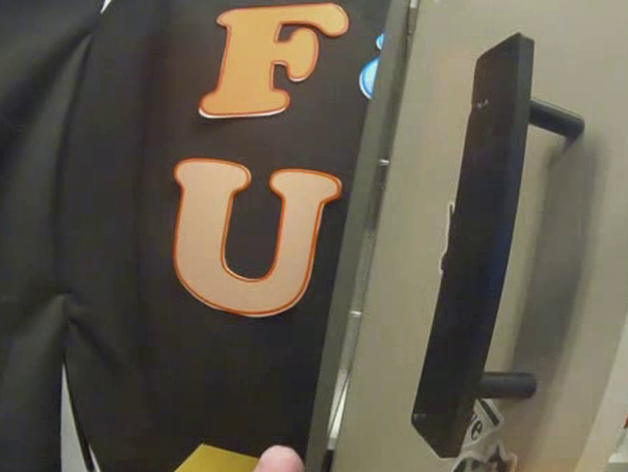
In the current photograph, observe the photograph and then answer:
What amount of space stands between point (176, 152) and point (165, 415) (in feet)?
1.957

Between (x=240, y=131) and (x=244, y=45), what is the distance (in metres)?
0.236

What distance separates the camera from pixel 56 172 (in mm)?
770

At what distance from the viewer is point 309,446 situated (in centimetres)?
35.5

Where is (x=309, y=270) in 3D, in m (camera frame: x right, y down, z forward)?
(-0.008, 0.069, 0.795)

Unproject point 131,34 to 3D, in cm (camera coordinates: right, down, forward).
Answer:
(-43.5, -54.0, 87.8)

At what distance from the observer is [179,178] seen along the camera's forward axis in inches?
32.19

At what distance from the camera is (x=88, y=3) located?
82.2 centimetres

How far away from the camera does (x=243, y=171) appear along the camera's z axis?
81.2 centimetres

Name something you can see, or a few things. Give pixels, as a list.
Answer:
- long black handle (473, 249)

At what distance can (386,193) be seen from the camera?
0.349m

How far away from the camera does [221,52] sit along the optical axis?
0.862 metres

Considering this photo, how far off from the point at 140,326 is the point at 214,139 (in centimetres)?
43.5

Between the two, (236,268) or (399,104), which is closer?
(399,104)

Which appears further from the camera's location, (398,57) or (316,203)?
(316,203)

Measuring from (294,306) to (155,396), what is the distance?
1.187 feet

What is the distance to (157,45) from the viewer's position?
2.879 ft

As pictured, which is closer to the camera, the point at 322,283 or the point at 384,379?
the point at 384,379
